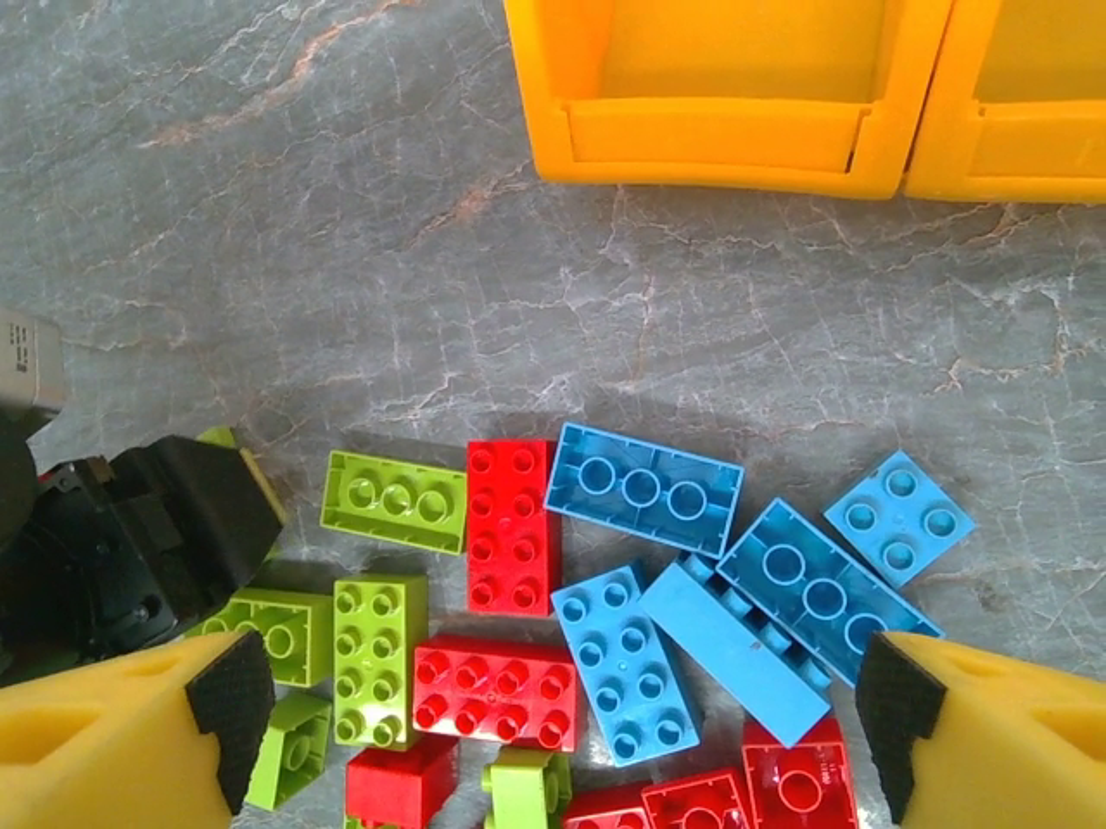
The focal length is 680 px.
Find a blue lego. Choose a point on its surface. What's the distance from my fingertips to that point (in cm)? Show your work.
Where the fingertips would meet: pixel (562, 662), depth ≈ 9.3 cm
Blue lego: pixel (896, 517), depth ≈ 21.1 cm
Ahead = object depth - fingertip depth = 21.1 - 9.3 = 11.8 cm
Right of the fingertips ≈ 10.5 cm
Down from the fingertips ≈ -0.1 cm
Distance = √(ahead² + right² + down²) = √(11.8² + 10.5² + (-0.1)²) = 15.8 cm
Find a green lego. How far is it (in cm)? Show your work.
Position in the image: (382, 499)
Opposite edges: (389, 540), (402, 463)
Apparent size = √((402 - 389)² + (540 - 463)²) = 78 px
Real size ≈ 3.1 cm
Distance = focal length · real size / apparent size = 680 · 3.1 / 78 = 27.0 cm
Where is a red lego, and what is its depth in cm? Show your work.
Position in the image: (512, 527)
Opposite edges: (514, 441), (514, 613)
Apparent size = 613 - 441 = 172 px
Real size ≈ 6.2 cm
Distance = focal length · real size / apparent size = 680 · 6.2 / 172 = 24.5 cm
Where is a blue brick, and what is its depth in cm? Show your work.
Position in the image: (647, 715)
Opposite edges: (592, 577), (663, 753)
Apparent size = √((663 - 592)² + (753 - 577)²) = 190 px
Real size ≈ 6.2 cm
Distance = focal length · real size / apparent size = 680 · 6.2 / 190 = 22.2 cm
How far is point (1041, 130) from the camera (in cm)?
18.4
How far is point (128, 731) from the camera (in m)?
0.064
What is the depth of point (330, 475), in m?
0.277
